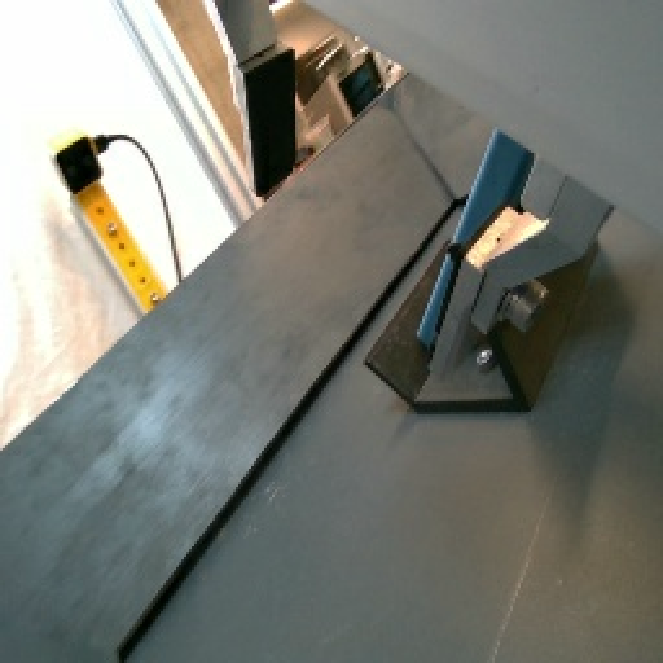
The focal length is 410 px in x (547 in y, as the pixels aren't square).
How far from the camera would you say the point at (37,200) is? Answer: roughly 484 millimeters
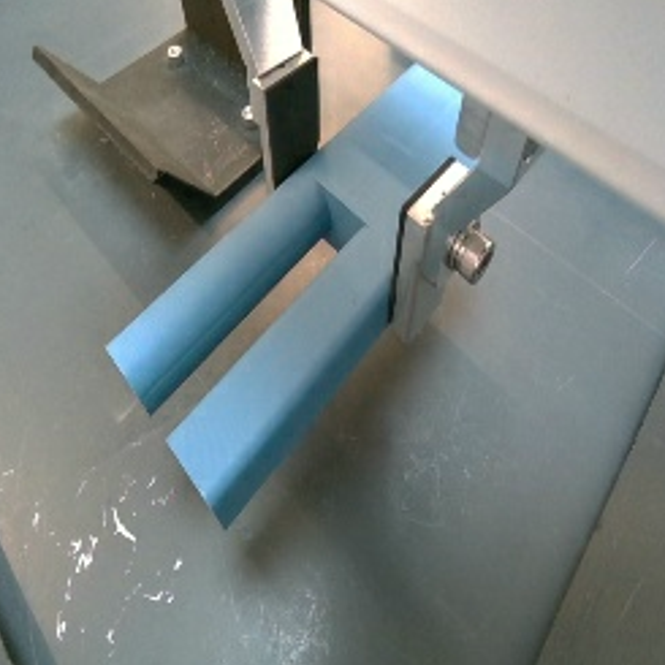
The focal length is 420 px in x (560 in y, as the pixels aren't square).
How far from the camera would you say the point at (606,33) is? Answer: roughly 58 millimeters
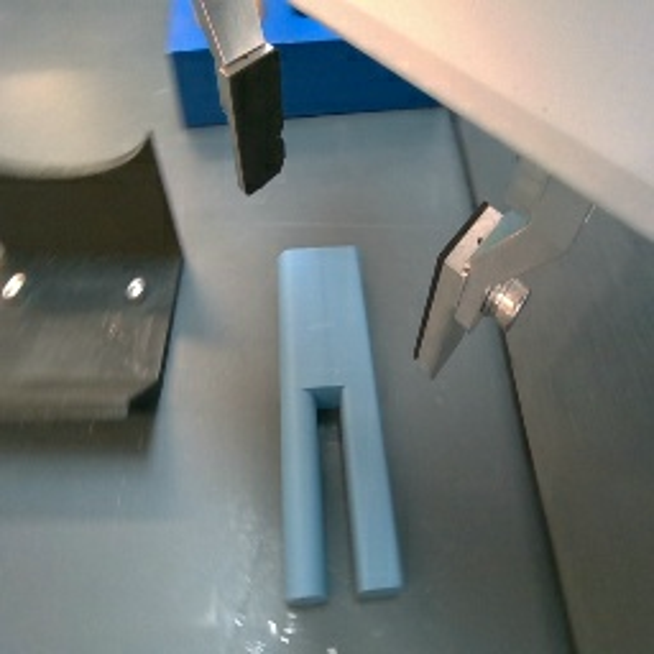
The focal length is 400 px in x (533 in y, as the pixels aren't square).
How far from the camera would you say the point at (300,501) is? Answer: roughly 187 millimeters
